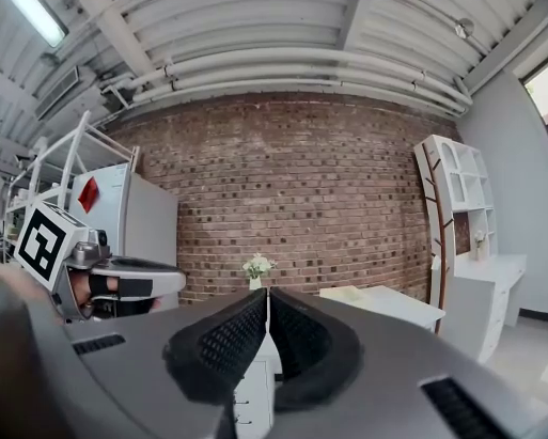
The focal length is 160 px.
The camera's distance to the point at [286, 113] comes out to 1.251m.
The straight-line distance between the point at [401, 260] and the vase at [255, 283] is 1.170m.
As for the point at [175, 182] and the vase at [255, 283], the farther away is the point at [175, 182].
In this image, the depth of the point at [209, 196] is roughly 1.167m.
